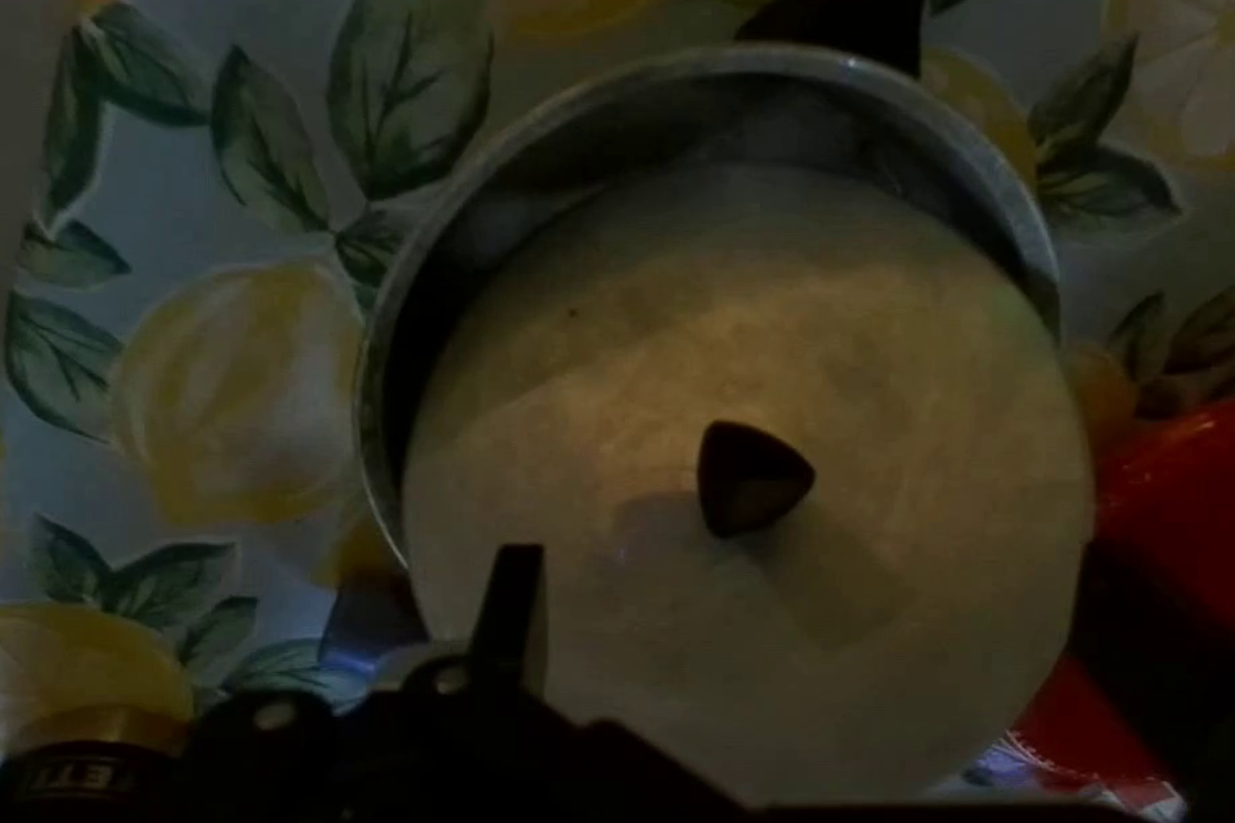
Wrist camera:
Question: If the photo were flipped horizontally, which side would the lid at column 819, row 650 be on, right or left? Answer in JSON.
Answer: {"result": "left"}

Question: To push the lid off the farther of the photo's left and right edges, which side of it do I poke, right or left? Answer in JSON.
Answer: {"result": "right"}

